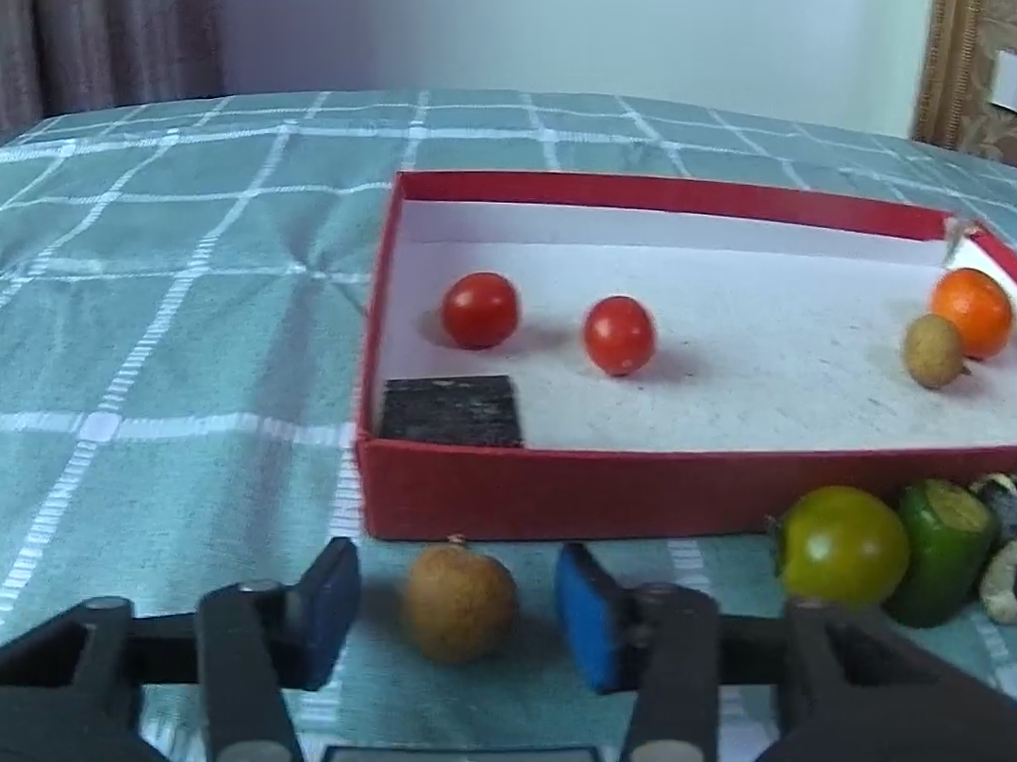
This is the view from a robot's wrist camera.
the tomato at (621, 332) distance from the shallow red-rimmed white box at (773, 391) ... 0.06 meters
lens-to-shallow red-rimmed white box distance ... 0.24 meters
